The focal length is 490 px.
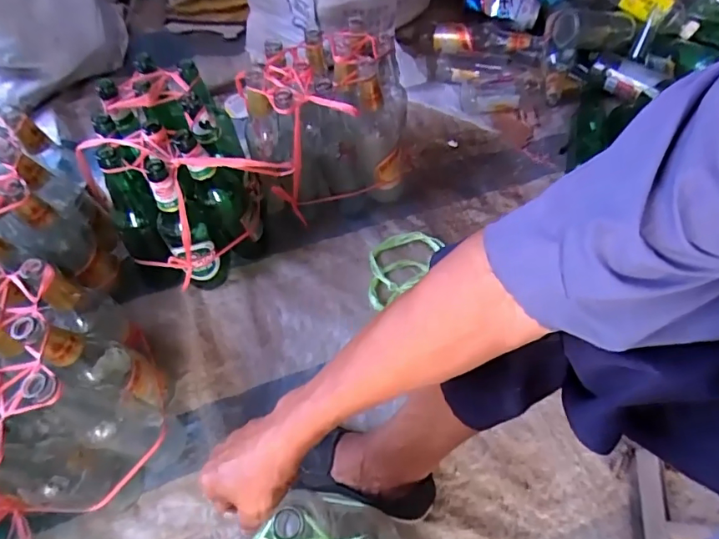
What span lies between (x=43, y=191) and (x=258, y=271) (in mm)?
323

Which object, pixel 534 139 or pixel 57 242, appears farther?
pixel 534 139

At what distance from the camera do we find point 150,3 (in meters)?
1.092

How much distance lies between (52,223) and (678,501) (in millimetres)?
897

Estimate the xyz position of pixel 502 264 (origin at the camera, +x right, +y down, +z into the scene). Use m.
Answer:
(0.085, -0.003, 0.291)

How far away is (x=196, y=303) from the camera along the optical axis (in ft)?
2.542

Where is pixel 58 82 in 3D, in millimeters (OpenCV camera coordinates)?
(-541, -338, 866)

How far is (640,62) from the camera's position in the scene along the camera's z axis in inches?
37.44

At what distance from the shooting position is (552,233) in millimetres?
270

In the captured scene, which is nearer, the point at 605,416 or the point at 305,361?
the point at 605,416

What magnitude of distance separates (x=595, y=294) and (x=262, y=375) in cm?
55.3

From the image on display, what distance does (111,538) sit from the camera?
619mm

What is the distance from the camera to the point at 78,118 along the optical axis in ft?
3.086

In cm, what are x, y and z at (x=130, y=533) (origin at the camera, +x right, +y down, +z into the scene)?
(-28.8, 33.3, 62.0)

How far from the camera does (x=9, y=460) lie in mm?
464

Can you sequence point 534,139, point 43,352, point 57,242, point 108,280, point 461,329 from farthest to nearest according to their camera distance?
1. point 534,139
2. point 108,280
3. point 57,242
4. point 43,352
5. point 461,329

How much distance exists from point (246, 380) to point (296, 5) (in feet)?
2.231

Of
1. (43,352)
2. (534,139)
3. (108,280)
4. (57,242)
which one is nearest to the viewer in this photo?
(43,352)

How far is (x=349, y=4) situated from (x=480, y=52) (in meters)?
0.306

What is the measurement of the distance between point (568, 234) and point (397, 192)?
0.603 metres

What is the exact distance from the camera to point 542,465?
671 mm

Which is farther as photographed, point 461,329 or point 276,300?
point 276,300

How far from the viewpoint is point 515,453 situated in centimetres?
68.0
